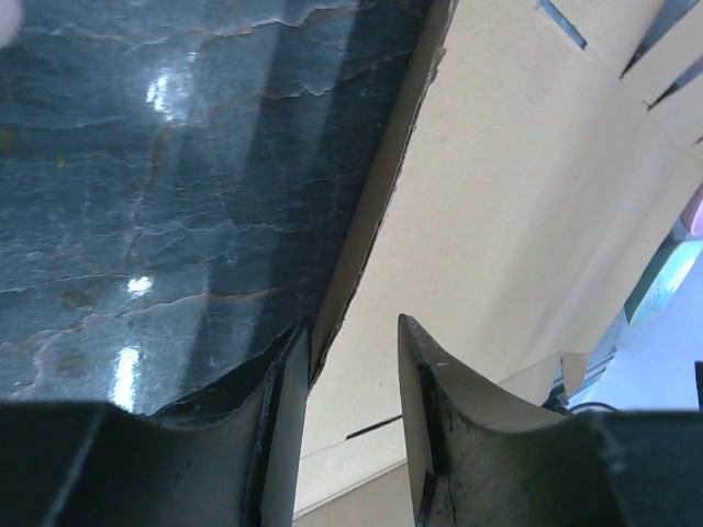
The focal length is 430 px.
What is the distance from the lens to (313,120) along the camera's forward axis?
0.145 metres

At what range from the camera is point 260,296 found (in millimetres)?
170

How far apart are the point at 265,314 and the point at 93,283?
0.217 feet

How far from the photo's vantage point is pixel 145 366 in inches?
5.96

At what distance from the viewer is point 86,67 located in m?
0.099

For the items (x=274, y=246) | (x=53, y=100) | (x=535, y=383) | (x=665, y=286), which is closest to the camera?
(x=53, y=100)

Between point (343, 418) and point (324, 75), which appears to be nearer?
point (324, 75)

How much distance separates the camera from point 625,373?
0.789m

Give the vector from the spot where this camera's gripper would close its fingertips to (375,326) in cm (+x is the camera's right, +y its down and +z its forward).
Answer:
(1.1, 1.4, 7.9)

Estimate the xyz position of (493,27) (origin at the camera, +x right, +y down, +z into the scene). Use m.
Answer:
(0.055, -0.097, 0.174)

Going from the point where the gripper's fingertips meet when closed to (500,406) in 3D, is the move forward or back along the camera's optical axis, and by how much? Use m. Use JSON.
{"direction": "back", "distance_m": 0.078}

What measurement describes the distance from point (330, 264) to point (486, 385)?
11.1cm

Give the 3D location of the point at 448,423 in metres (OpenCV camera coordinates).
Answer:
(0.012, 0.021, 0.058)

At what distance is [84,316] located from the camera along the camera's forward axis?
12.8 centimetres

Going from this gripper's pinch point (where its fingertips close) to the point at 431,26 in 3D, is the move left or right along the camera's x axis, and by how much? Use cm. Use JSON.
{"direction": "right", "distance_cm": 2.8}

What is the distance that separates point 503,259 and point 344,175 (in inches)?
6.40

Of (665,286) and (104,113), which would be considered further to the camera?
(665,286)

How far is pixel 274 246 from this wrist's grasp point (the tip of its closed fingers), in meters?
0.041

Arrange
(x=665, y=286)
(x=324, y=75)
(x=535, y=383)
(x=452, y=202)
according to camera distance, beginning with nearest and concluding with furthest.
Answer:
1. (x=324, y=75)
2. (x=452, y=202)
3. (x=535, y=383)
4. (x=665, y=286)

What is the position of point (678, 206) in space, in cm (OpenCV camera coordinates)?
(39.5, -7.1, 52.4)

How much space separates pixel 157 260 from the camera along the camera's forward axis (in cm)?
13.5

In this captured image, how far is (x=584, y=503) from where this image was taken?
0.102 feet

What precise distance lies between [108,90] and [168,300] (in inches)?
2.66

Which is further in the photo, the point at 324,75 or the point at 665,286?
the point at 665,286

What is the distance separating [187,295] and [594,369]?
0.784 meters

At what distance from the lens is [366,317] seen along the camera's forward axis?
0.718 feet

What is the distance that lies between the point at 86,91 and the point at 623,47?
27.8 centimetres
